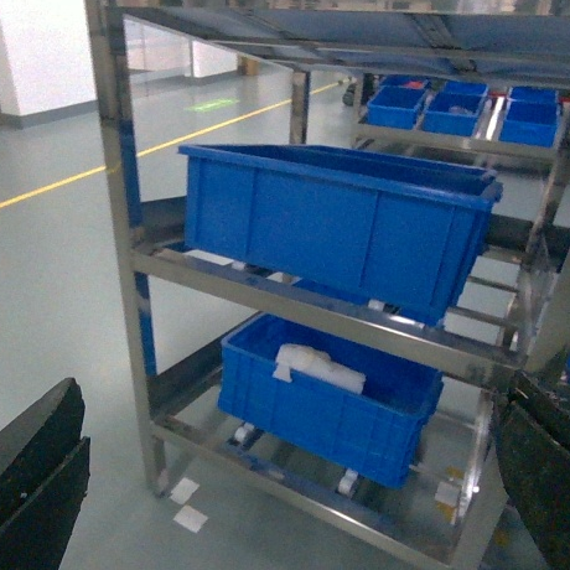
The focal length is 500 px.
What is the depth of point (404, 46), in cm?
74.7
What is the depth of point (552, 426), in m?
0.083
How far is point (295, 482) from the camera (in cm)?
94.3
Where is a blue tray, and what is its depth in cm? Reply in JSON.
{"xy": [367, 433], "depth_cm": 92.6}
